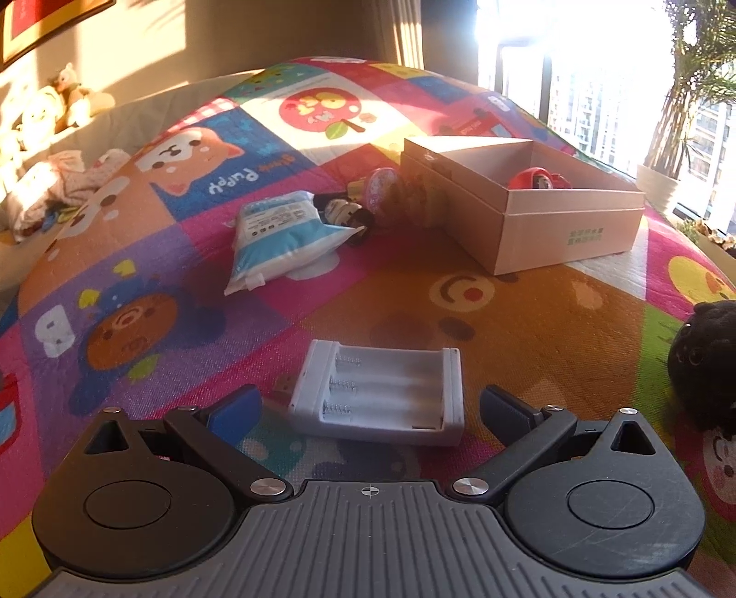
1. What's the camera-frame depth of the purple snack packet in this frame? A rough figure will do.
The camera can't see the purple snack packet from here.
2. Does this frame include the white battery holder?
Yes.
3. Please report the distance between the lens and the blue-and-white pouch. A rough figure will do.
0.23 m.
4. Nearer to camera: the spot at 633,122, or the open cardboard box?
The open cardboard box.
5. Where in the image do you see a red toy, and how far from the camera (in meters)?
538,180, 0.31 m
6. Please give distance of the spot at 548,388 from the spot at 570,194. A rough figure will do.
0.16 m.
